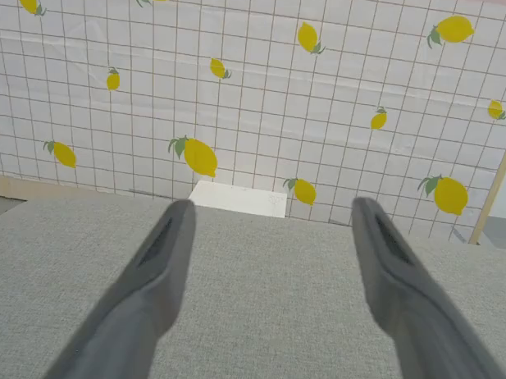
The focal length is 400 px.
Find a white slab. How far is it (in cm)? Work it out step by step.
Location: (222, 196)
Endpoints: (193, 191), (285, 206)
Apparent span = sqrt((285 - 193)^2 + (206 - 191)^2) = 93 px
True span ≈ 21.4 cm
Distance = focal length * true span / apparent span = 400 * 21.4 / 93 = 92.0 cm
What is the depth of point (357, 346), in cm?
28.2
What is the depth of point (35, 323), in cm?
28.3
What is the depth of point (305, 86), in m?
0.855
